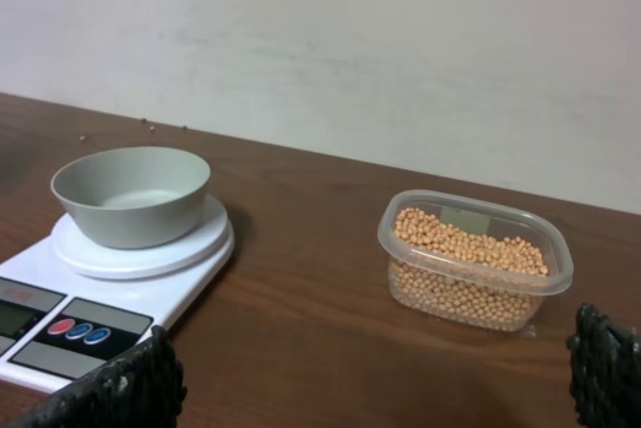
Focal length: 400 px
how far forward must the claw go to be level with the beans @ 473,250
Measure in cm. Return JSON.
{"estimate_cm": 25.0}

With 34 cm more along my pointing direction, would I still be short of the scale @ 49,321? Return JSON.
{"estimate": false}

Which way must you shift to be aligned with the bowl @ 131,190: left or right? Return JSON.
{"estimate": "left"}

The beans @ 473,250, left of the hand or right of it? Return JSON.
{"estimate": "right"}

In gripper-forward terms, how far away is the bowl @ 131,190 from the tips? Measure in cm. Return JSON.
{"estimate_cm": 28.7}

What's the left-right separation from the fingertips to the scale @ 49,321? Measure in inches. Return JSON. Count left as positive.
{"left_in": 8.7}

